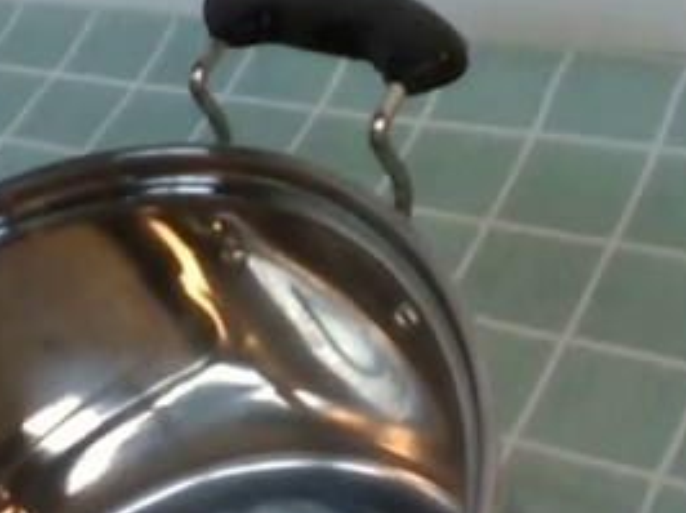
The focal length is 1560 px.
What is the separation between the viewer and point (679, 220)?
0.523m

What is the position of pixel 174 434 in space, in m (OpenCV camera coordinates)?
(-0.052, 0.055, 0.486)

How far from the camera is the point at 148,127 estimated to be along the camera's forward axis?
2.082ft

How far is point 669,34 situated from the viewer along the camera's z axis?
55.4 cm

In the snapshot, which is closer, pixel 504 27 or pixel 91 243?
pixel 91 243

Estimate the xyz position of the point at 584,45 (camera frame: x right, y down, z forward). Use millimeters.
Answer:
(90, -79, 582)

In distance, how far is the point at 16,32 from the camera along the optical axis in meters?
0.714

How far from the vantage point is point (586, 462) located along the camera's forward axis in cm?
47.3

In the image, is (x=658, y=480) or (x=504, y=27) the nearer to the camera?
(x=658, y=480)

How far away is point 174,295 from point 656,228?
0.560 feet

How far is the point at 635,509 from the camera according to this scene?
0.457 m

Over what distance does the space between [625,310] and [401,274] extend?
0.153 metres

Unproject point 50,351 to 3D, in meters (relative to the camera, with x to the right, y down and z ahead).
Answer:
(-0.086, 0.028, 0.466)

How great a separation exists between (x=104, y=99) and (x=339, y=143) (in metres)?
0.136

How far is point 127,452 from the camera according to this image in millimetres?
488

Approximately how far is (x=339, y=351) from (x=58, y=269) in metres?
0.084

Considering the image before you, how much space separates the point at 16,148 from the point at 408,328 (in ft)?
1.029

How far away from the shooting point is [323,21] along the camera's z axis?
1.290 ft

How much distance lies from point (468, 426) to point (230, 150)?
0.119m

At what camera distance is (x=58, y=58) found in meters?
0.690
